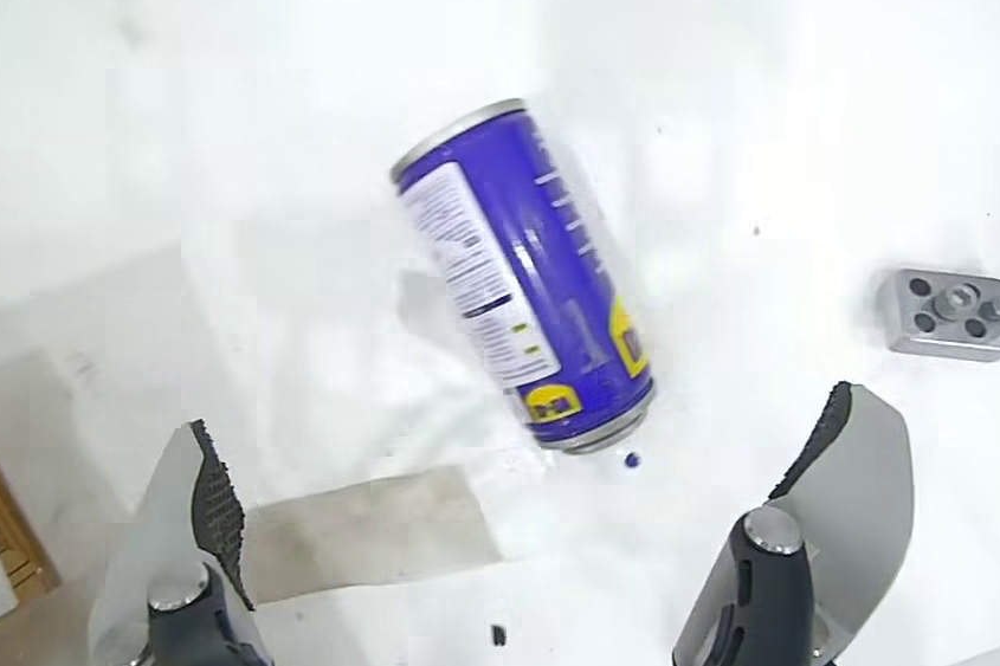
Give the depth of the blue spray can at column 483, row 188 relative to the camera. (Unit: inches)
5.7

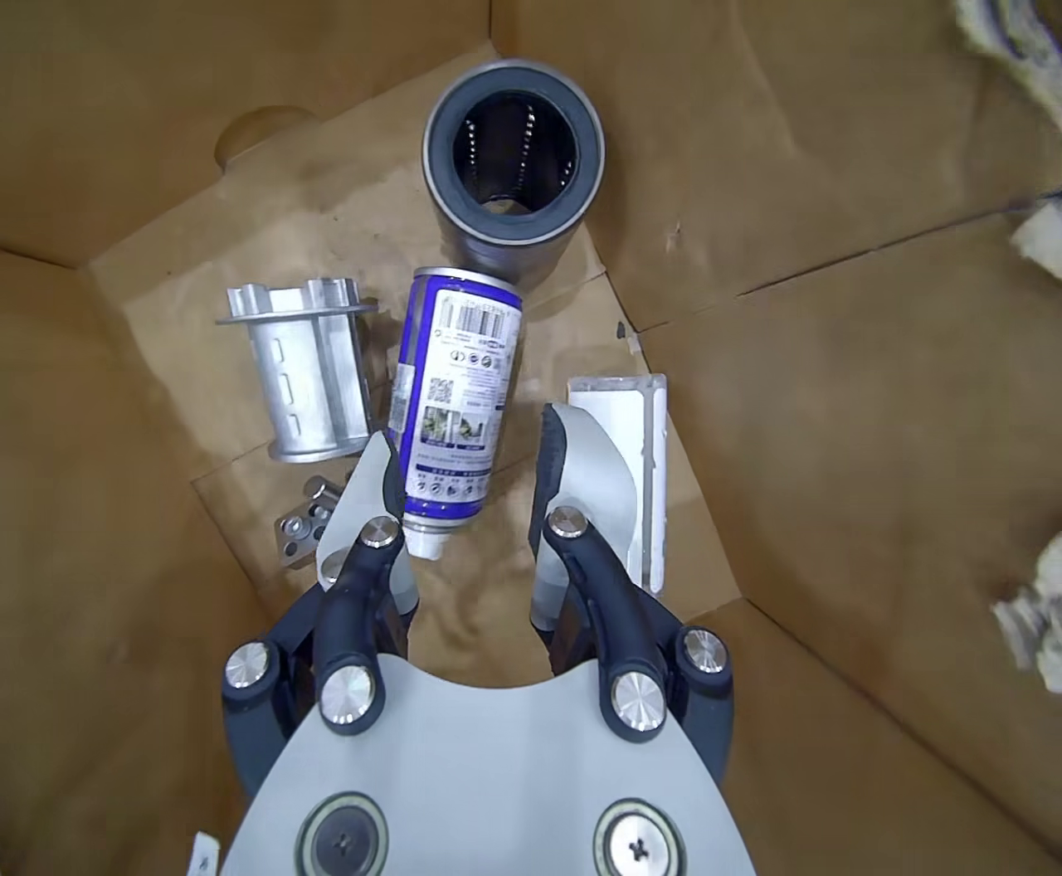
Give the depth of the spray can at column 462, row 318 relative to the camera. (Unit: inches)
5.4

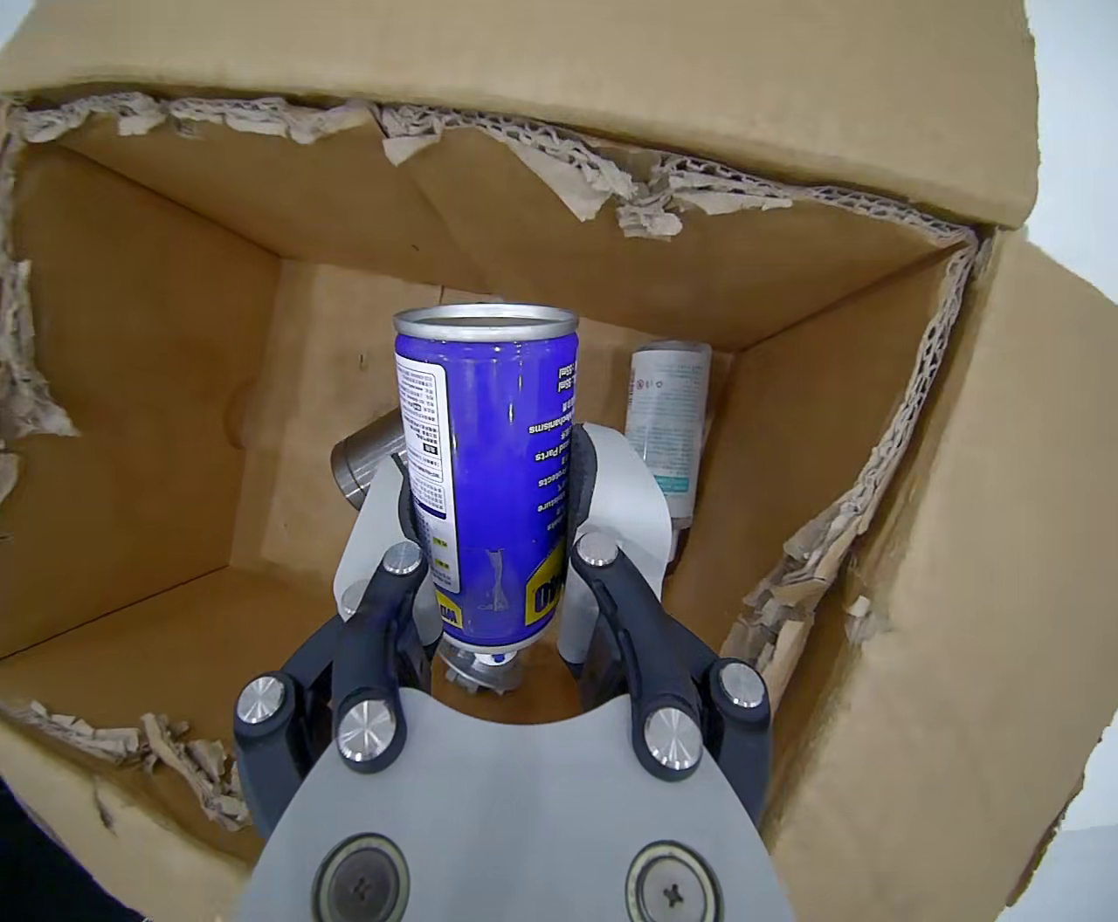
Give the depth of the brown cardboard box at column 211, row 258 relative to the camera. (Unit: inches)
8.5

